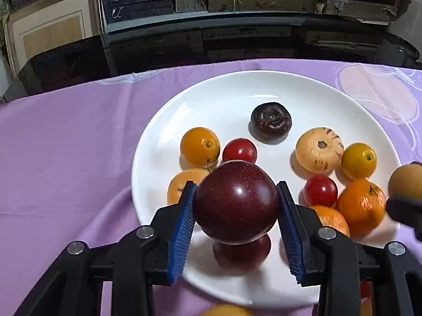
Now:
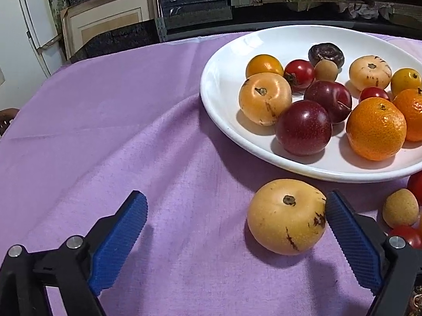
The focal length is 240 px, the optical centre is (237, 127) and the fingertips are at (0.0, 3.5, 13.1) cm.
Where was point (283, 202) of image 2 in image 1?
out of view
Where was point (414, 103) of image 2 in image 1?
[362, 201]
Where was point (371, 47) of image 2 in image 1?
[321, 98]
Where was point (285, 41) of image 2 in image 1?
[226, 96]
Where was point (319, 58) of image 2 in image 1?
[263, 127]
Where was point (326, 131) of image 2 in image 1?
[264, 247]
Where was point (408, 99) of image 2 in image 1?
[357, 196]
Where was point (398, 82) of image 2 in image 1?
[350, 162]
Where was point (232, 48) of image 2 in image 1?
[166, 114]
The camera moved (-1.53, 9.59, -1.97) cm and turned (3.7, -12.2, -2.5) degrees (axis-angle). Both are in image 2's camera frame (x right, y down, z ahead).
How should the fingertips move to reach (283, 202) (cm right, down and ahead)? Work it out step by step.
Same point in image 1: out of view, so can't triangulate
Estimated depth ≈ 12.1 cm
Right of the camera ≈ 2.4 cm
Down from the camera ≈ 4.0 cm
Offset = (right, down, depth) - fingertips = (2.4, 4.0, 12.1) - (0.0, 3.5, 13.1) = (2.4, 0.5, -1.0) cm
Between the fingers? maybe
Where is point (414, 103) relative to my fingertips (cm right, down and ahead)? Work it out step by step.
Same point in image 1: (362, 201)
Lens distortion: too large to triangulate
Estimated depth ≈ 15.6 cm
Right of the camera ≈ 14.4 cm
Down from the camera ≈ -1.9 cm
Offset = (right, down, depth) - fingertips = (14.4, -1.9, 15.6) - (0.0, 3.5, 13.1) = (14.4, -5.4, 2.5) cm
Between the fingers? no
